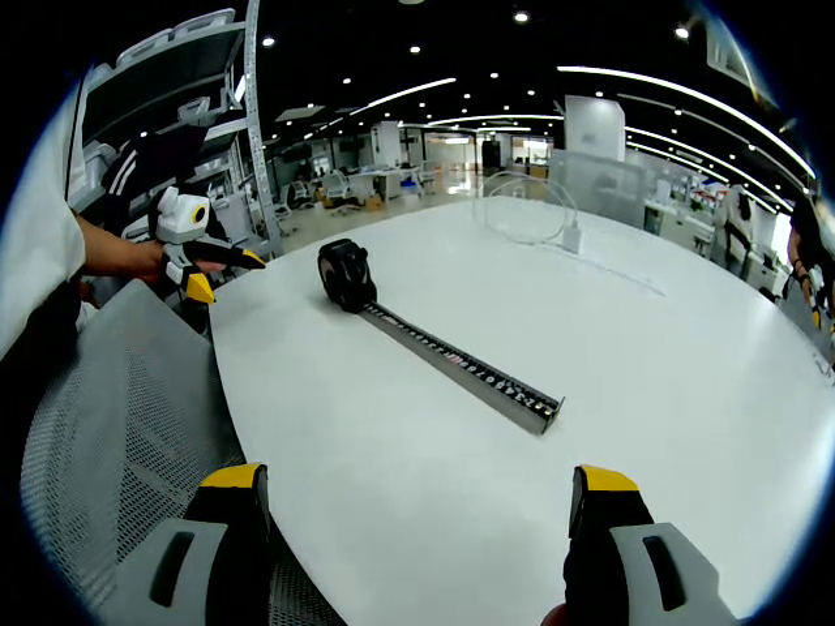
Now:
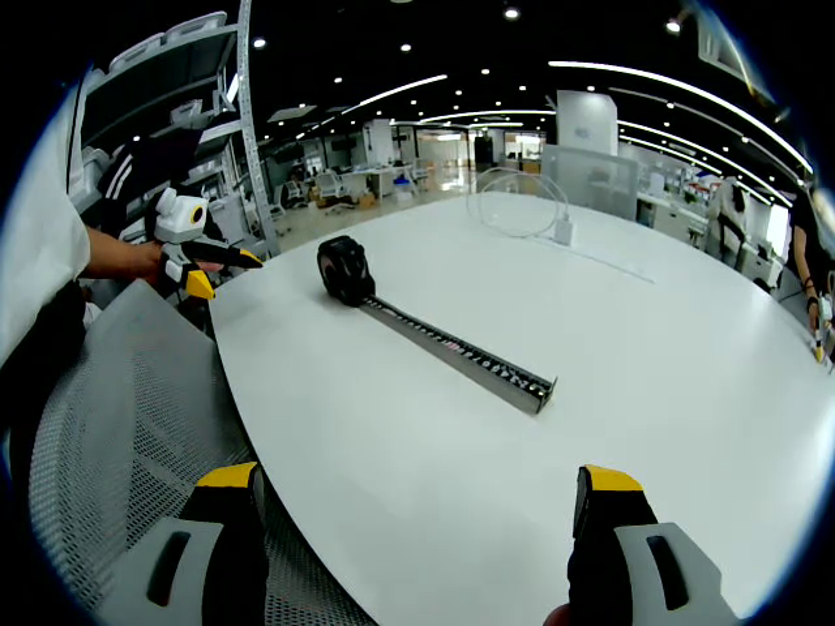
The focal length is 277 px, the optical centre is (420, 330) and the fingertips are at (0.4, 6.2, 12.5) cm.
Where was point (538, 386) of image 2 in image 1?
[544, 405]
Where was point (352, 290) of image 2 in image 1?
[353, 295]
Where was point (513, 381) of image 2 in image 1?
[518, 399]
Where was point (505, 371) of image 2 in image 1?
[510, 387]
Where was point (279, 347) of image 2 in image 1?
[277, 353]
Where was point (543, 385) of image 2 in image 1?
[550, 404]
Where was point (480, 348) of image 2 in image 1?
[485, 363]
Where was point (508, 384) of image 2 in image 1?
[512, 401]
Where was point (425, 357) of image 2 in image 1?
[427, 369]
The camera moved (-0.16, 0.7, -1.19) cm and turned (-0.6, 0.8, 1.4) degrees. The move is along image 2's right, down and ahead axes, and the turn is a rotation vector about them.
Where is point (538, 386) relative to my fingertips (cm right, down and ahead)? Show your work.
Match in image 1: (544, 405)
Lens distortion: too large to triangulate
Depth ~ 20.4 cm
Right of the camera ~ 9.4 cm
Down from the camera ~ 4.4 cm
Offset = (right, down, depth) - fingertips = (9.4, 4.4, 20.4) - (0.4, 6.2, 12.5) = (9.0, -1.8, 7.9) cm
Between the fingers? no
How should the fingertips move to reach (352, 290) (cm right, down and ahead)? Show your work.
Match in image 1: (353, 295)
Lens distortion: small
Corrected for the turn = (353, 295) rotated by (0.6, -0.8, -1.4) degrees = (348, 294)
Disparity in x = 348 - 352 = -4 px, too small to triangulate
Depth ~ 34.3 cm
Right of the camera ~ -8.6 cm
Down from the camera ~ -5.2 cm
Offset = (right, down, depth) - fingertips = (-8.6, -5.2, 34.3) - (0.4, 6.2, 12.5) = (-9.0, -11.4, 21.8) cm
Between the fingers? no
